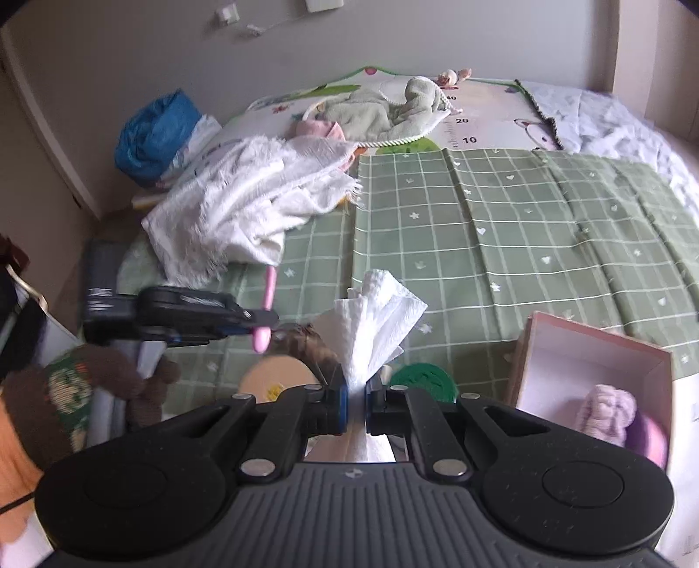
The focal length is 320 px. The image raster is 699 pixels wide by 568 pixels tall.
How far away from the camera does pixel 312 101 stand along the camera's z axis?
87.7 cm

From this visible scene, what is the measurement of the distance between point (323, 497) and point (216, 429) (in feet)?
0.102

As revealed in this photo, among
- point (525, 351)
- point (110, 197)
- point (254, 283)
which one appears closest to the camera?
point (525, 351)

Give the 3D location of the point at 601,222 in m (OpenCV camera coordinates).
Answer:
(0.418, -0.123, 0.422)

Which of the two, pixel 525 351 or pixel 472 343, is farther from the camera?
pixel 472 343

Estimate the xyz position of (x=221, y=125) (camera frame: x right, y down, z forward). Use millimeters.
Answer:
(-587, -747, 1210)

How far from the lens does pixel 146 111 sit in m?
1.029

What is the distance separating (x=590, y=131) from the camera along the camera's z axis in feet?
1.998

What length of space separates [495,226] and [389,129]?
14.20 inches

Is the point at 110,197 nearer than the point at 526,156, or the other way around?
the point at 526,156

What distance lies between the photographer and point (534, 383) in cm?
31.3

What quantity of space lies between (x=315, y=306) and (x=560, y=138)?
2.231 ft

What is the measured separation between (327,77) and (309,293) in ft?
3.587

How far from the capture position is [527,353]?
272 millimetres

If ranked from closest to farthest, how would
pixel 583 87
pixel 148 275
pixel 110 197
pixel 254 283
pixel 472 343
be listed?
pixel 472 343 < pixel 254 283 < pixel 148 275 < pixel 583 87 < pixel 110 197

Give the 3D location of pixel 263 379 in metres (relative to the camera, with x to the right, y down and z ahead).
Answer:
(-0.081, 0.075, 0.275)

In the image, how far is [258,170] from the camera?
1.708 ft

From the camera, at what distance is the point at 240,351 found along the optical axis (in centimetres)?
40.5

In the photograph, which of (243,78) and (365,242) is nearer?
(365,242)

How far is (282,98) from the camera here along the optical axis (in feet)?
3.405

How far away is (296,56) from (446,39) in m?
0.589

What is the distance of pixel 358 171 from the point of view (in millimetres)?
602

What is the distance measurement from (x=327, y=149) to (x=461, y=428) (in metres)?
0.626
